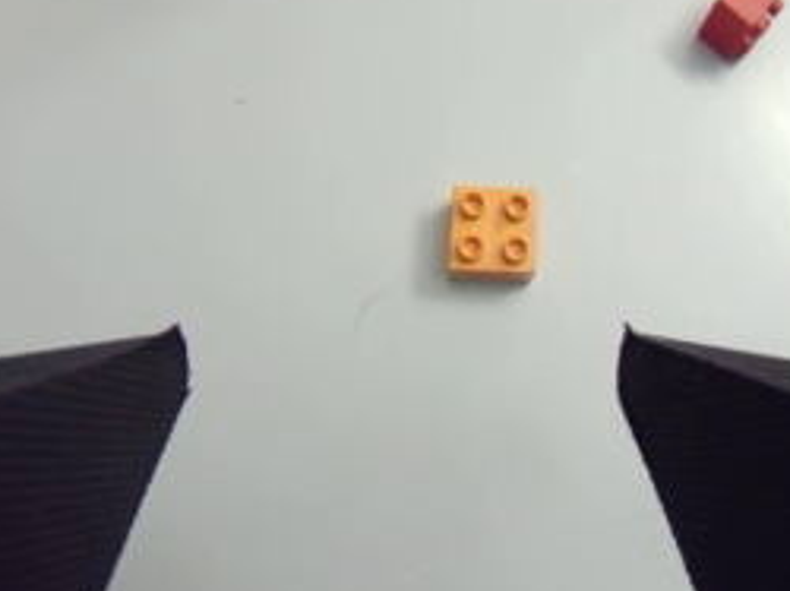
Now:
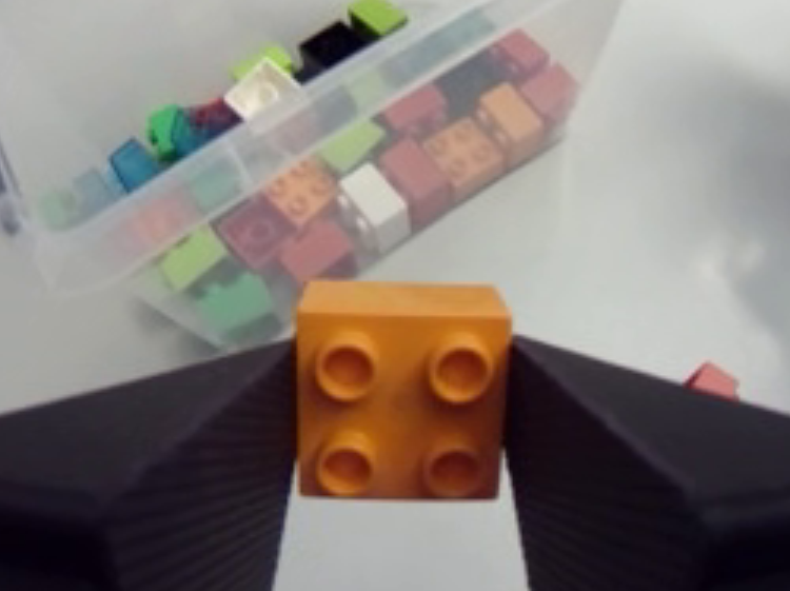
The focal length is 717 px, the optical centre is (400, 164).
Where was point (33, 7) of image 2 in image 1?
out of view
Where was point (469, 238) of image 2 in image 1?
out of view
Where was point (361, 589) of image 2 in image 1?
[370, 143]
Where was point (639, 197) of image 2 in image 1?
out of view
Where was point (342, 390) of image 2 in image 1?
moved
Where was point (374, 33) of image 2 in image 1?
out of view
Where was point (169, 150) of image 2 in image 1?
out of view
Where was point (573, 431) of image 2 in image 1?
on the gripper
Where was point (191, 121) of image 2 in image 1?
out of view
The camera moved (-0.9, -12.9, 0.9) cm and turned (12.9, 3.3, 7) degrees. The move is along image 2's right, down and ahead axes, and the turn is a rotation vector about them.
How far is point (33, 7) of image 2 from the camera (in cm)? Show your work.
Same point in image 1: out of view, so can't triangulate
Depth by eye ≈ 29.9 cm
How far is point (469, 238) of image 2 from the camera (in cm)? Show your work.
Same point in image 1: out of view, so can't triangulate
Depth by eye ≈ 36.9 cm
